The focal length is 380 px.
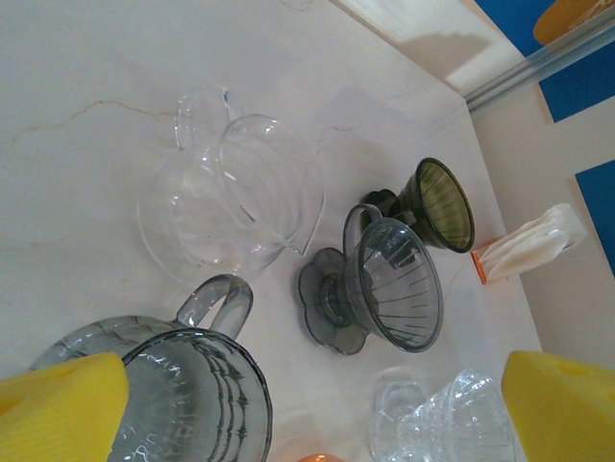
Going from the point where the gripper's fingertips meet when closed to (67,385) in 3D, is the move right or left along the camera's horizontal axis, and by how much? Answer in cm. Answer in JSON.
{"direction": "left", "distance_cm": 5.0}

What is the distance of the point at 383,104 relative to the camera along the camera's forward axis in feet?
1.806

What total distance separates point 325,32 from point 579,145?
1.742 feet

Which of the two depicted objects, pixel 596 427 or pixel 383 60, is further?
pixel 383 60

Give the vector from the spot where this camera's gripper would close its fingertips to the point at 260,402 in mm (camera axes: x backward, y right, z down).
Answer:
(-78, -23, 43)

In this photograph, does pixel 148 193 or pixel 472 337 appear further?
pixel 472 337

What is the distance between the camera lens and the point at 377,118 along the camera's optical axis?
0.523 m

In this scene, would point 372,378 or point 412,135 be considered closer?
point 372,378

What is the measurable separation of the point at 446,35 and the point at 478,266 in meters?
0.406

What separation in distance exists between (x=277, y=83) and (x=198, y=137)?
135 millimetres

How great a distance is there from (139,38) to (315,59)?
0.226 m

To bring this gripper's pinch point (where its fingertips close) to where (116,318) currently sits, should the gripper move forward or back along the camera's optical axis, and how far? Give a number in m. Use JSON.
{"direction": "forward", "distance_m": 0.122}

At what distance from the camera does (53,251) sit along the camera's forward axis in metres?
0.216

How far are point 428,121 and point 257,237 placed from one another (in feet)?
1.474

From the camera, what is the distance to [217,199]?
0.300m

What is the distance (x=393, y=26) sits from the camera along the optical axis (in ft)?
2.054

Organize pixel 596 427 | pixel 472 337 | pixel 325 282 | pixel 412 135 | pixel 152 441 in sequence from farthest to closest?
pixel 412 135 > pixel 472 337 > pixel 325 282 > pixel 152 441 > pixel 596 427

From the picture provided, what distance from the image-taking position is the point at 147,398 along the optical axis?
221 millimetres

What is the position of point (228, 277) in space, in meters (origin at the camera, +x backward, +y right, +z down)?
(-0.211, -0.044, 0.026)

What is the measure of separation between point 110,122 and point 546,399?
28.8 centimetres

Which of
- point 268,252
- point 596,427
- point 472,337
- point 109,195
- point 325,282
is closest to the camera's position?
point 596,427

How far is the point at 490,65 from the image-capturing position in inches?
29.60

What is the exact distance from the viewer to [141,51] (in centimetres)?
30.0

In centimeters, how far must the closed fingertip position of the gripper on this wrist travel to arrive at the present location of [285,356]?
21.6

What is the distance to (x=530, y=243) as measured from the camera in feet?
1.790

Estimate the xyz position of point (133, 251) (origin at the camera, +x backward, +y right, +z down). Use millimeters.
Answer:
(-246, -114, 14)

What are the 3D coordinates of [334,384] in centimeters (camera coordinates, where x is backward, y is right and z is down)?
(-32.2, 2.3, 13.1)
